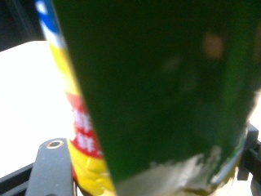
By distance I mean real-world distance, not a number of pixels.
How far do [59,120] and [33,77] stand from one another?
0.187m

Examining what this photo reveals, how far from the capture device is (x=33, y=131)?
8.88 inches

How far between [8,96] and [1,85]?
0.212 ft

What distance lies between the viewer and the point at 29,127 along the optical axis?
9.12 inches

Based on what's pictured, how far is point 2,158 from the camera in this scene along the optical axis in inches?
7.66

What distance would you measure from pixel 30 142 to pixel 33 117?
5.3 cm

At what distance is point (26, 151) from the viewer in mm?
198

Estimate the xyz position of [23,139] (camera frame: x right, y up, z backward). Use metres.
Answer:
(-0.125, -0.050, -0.214)

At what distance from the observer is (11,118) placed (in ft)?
0.841

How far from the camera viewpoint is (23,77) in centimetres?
37.6

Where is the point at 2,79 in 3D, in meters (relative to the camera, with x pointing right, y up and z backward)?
(-0.269, 0.039, -0.384)

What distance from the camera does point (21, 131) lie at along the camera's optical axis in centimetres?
22.9

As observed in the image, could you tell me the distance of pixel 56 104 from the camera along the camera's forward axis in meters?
0.270

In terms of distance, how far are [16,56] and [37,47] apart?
70 millimetres
